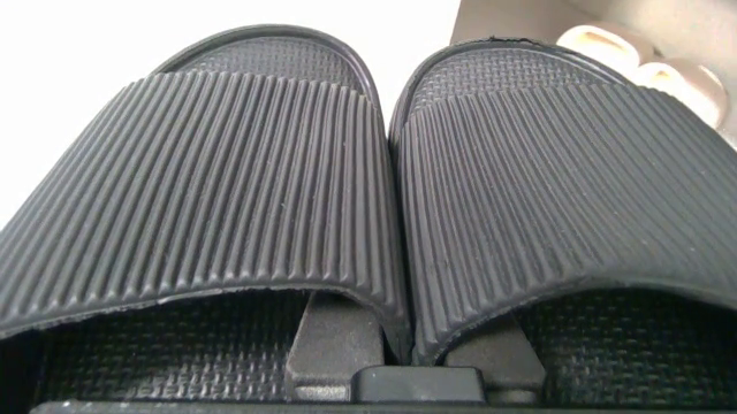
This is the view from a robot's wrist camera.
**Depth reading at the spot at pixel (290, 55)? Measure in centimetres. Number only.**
13.9

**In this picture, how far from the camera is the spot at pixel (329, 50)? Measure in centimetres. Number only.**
14.4

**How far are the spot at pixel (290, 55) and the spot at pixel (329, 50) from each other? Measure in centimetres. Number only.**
1.5

